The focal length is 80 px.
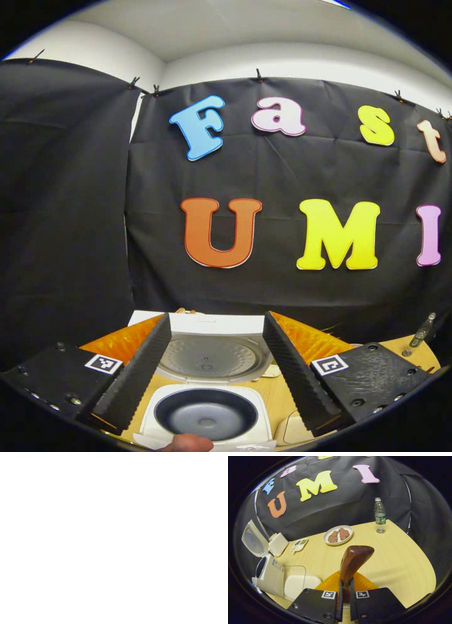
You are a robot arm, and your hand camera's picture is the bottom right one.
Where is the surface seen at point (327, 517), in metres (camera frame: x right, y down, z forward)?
(-0.115, -0.224, 0.636)

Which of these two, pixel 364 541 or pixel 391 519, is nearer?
pixel 364 541

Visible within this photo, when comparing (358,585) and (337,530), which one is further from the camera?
(337,530)

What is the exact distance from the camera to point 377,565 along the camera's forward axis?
0.788ft

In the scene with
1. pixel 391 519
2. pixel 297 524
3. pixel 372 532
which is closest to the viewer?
pixel 372 532

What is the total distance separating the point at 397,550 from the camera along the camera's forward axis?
25.6cm

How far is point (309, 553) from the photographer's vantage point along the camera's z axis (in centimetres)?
44.0

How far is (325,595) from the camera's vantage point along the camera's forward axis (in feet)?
0.188

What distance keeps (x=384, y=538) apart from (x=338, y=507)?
0.457 metres

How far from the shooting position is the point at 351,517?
621mm

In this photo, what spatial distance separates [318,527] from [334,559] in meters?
0.461

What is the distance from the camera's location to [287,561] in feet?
1.461

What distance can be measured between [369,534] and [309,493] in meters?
0.635

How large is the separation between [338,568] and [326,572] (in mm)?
55

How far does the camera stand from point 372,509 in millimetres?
562

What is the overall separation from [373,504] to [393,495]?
260 mm

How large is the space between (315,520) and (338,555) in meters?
0.474

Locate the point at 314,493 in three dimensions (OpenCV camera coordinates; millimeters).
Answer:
(-229, -462, 511)

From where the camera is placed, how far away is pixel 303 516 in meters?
0.630

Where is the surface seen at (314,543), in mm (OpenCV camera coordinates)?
(-186, 33, 519)

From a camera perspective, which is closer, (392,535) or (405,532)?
(392,535)

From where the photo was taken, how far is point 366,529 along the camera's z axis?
1.530 feet

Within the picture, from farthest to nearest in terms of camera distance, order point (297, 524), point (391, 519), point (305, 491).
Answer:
point (297, 524), point (391, 519), point (305, 491)
